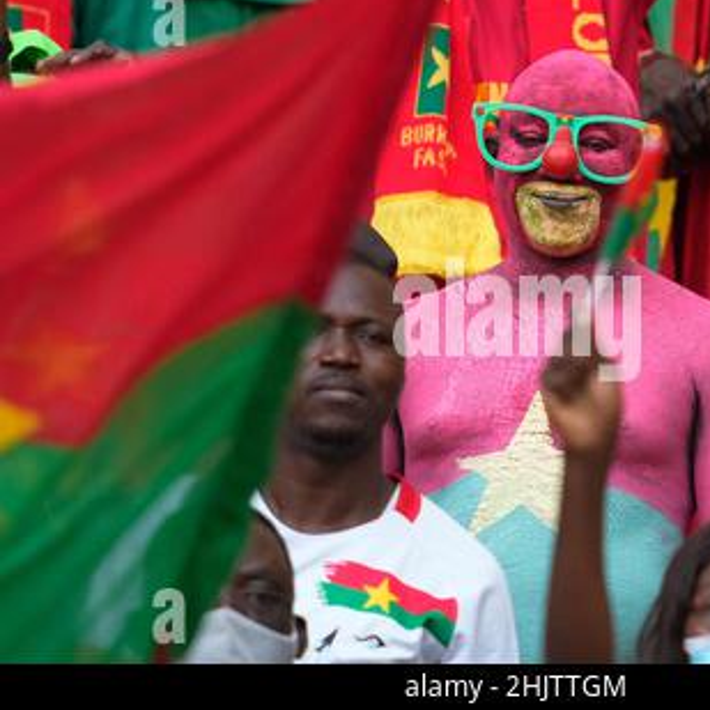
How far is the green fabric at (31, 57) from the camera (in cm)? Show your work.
Endpoints: (34, 29), (34, 81)
True size ≈ 12.9 cm
Apparent size = 81 - 29 = 52 px
Focal length ≈ 4760 px
Depth = focal length × true size / apparent size = 4760 × 12.9 / 52 = 1180.8 cm
